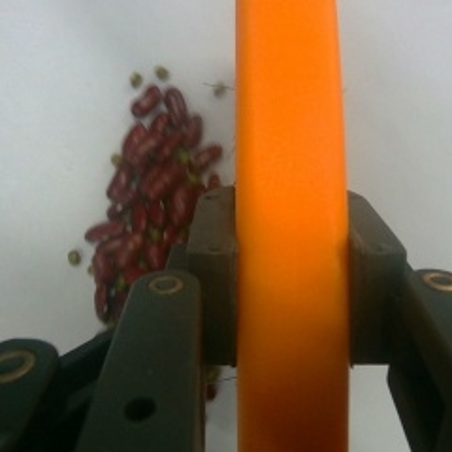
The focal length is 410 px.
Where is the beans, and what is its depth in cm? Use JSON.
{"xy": [145, 198], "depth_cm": 15.7}
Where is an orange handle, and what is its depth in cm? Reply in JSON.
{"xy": [290, 142], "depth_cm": 6.9}
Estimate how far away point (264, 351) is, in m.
0.072
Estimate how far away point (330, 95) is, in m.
0.072
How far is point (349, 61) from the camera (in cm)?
18.5
